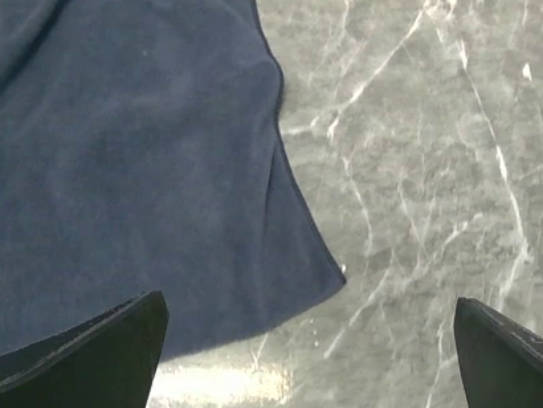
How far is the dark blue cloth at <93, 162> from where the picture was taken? around 40 centimetres
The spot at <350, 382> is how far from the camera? around 35 centimetres
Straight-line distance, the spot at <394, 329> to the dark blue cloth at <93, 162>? around 25 centimetres
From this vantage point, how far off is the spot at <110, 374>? around 12 centimetres
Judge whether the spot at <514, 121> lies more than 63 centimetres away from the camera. no
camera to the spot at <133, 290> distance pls around 37 centimetres
